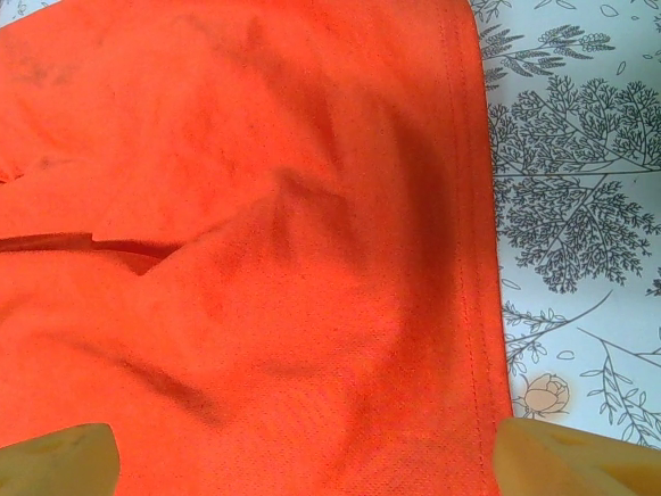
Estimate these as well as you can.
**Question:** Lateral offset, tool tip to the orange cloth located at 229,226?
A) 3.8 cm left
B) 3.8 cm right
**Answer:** A) 3.8 cm left

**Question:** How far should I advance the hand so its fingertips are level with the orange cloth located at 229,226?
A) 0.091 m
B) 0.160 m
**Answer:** B) 0.160 m

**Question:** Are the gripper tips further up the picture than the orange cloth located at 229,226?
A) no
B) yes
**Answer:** A) no

